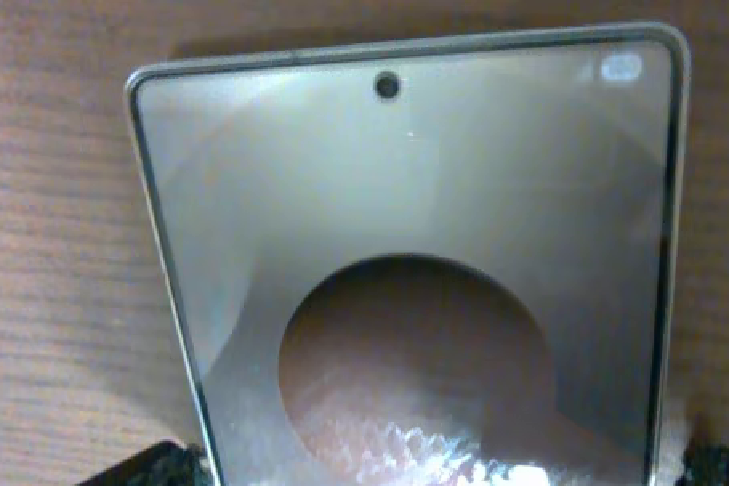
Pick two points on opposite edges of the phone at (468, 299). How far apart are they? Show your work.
Actual span ≈ 8.5 cm
Edges: (172, 299), (670, 299)
Span in the image = 670 − 172 = 498 px
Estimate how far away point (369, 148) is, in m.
0.080
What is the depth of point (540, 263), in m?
0.084
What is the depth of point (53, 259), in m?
0.090
